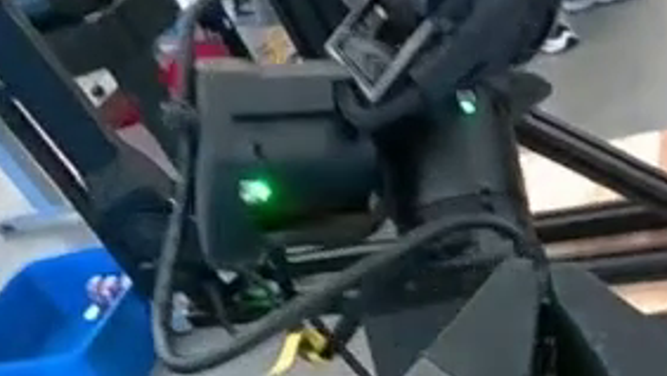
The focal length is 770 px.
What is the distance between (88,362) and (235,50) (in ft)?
2.916

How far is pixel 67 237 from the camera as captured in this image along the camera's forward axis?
2.958 metres

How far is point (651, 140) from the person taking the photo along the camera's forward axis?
0.624 meters

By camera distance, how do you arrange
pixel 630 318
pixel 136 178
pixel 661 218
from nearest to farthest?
1. pixel 630 318
2. pixel 661 218
3. pixel 136 178

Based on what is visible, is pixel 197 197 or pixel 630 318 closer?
pixel 630 318

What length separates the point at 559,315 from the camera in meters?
0.086

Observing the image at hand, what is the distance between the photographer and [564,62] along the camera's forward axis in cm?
230.4

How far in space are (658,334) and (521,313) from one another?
0.049 feet

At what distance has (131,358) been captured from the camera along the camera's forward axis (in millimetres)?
2001

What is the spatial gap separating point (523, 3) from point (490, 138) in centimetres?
5.3

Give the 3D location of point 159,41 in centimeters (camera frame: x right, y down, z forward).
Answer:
(-34.2, -29.9, 164.0)

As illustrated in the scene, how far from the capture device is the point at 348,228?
1.015 feet

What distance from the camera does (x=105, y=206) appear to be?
0.654 meters

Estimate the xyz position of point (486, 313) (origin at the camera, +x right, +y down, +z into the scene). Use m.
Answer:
(0.017, 0.014, 0.084)

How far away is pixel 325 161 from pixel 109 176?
396 mm

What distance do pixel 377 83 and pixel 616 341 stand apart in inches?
8.88

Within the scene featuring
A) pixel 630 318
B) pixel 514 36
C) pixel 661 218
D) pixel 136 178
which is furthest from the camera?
pixel 136 178

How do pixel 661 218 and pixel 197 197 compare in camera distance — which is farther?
pixel 661 218

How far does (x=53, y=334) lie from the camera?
2329mm

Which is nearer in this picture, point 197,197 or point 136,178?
point 197,197

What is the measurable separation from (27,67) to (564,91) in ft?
5.942

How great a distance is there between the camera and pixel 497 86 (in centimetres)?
30.5

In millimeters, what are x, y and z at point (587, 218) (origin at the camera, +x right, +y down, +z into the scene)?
(193, 24, 563)
